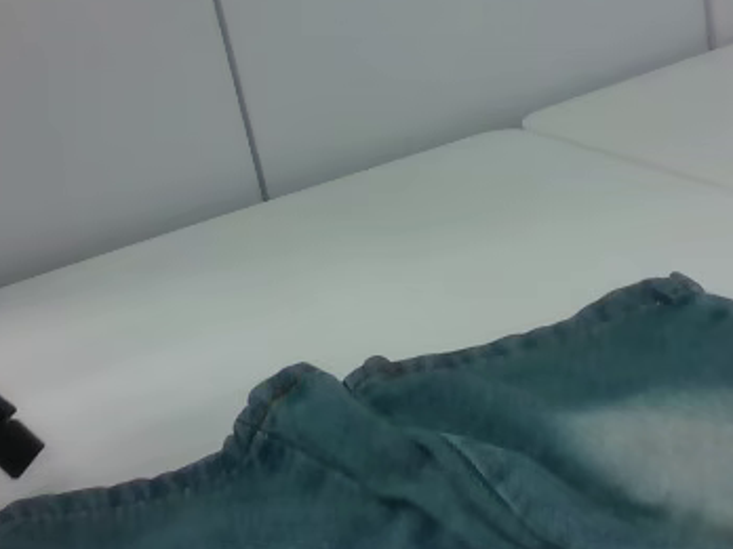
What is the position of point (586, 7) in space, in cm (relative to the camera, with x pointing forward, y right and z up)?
(95.3, 16.4, 20.0)

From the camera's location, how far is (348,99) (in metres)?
0.909

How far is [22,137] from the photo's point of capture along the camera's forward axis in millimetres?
835

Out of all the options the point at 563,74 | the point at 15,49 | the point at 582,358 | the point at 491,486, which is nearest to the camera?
the point at 491,486

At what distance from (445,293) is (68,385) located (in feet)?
0.673

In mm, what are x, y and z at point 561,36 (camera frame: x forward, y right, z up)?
(953, 146, 178)

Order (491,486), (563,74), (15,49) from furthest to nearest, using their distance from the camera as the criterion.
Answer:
1. (563,74)
2. (15,49)
3. (491,486)

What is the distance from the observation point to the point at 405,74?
3.012 ft

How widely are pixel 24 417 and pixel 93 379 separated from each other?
0.042m

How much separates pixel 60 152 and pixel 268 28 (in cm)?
16.4

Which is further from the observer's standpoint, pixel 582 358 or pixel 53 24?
pixel 53 24

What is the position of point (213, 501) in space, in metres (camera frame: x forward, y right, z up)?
(0.516, -0.061, -0.092)

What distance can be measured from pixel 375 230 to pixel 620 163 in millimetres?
164

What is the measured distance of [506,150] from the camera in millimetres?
898

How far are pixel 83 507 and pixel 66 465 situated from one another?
64 mm

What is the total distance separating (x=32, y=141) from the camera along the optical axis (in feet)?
2.749

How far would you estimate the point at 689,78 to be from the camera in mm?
961

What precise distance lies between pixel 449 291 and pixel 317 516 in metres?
0.220

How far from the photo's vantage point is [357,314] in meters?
0.678

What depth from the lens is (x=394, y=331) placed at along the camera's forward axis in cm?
64.6

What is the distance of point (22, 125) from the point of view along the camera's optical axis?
832 millimetres

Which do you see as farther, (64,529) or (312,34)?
(312,34)
